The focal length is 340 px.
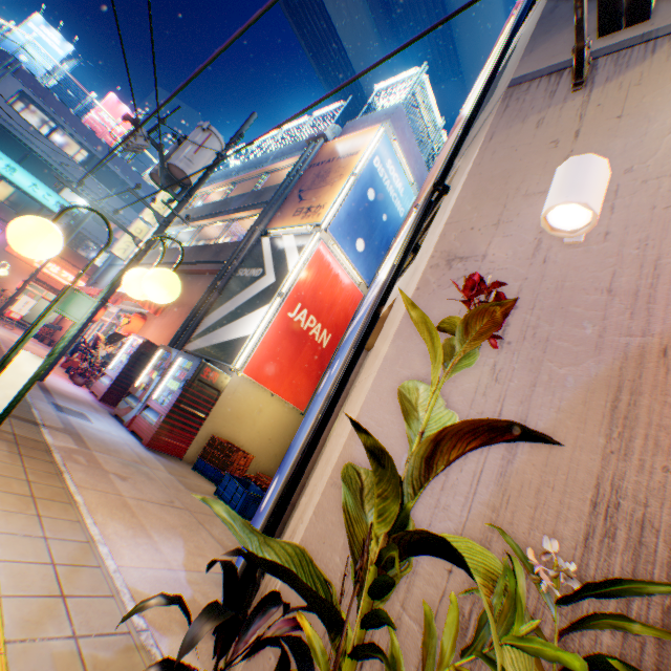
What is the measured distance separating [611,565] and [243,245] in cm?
1148

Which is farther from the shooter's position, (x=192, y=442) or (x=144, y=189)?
(x=144, y=189)

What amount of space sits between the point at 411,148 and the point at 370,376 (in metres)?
12.3

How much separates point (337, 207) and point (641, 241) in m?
8.69

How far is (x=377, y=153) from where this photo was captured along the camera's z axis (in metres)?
10.8

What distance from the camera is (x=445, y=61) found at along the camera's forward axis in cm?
2127

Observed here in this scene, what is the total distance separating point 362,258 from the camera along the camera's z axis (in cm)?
1094

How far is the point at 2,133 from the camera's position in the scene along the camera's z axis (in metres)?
24.6

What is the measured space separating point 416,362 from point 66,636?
8.43 ft

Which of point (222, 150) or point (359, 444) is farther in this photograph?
point (222, 150)

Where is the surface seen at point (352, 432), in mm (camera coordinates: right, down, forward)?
(121, 681, 2355)

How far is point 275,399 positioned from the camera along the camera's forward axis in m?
9.12

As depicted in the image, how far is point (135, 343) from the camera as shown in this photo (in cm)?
1041

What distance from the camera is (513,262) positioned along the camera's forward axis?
2.41m

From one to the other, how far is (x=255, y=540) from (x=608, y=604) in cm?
143

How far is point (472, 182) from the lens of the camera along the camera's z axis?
3107 millimetres

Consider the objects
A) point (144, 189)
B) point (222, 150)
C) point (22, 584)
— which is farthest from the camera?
point (144, 189)

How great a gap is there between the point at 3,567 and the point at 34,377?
116cm

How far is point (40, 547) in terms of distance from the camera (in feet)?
7.89

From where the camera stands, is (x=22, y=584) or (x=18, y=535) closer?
(x=22, y=584)

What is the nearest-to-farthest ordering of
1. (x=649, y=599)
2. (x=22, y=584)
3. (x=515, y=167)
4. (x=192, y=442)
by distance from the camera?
(x=649, y=599), (x=22, y=584), (x=515, y=167), (x=192, y=442)

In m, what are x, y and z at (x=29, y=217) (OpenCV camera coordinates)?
(-1.98, -0.76, 2.17)

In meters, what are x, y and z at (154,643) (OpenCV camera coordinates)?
(-1.13, 1.92, 2.09)
